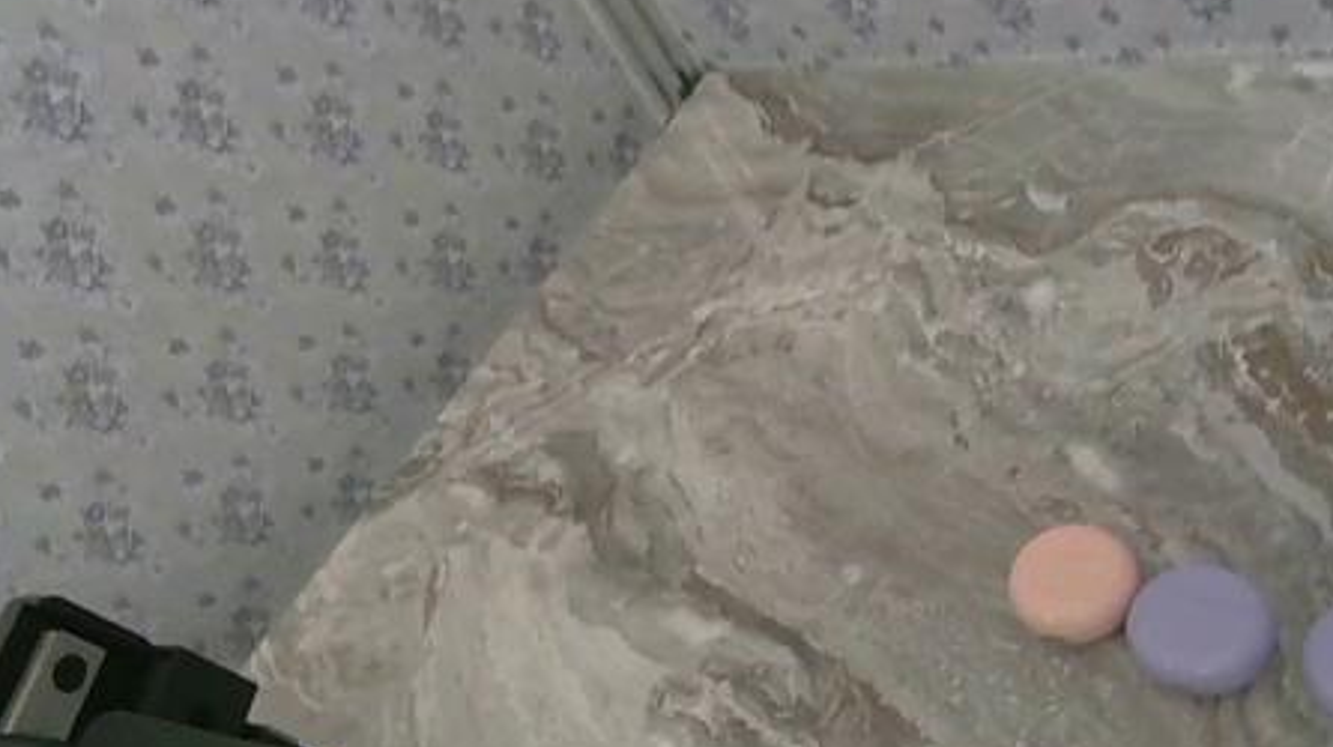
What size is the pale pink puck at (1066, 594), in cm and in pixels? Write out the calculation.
Real size ~ 4.6 cm
Edges: (1047, 634), (1099, 530)
Size in pixels = sqrt((1099 - 1047)**2 + (634 - 530)**2) = 116 px
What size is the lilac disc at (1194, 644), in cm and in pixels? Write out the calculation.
Real size ~ 4.6 cm
Edges: (1175, 684), (1231, 572)
Size in pixels = sqrt((1231 - 1175)**2 + (684 - 572)**2) = 125 px
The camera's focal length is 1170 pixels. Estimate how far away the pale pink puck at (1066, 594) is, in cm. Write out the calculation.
Distance from the camera = focal length * real size / size in pixels = 1170 * 4.6 / 116 = 46.4 cm
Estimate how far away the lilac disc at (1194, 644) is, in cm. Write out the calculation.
Distance from the camera = focal length * real size / size in pixels = 1170 * 4.6 / 125 = 43.1 cm
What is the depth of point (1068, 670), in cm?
45.0
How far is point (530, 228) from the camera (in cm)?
89.9
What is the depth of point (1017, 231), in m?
0.611
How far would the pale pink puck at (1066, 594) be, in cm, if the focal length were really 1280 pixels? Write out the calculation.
Distance from the camera = focal length * real size / size in pixels = 1280 * 4.6 / 116 = 50.8 cm
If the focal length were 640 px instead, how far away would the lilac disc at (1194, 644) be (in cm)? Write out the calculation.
Distance from the camera = focal length * real size / size in pixels = 640 * 4.6 / 125 = 23.6 cm
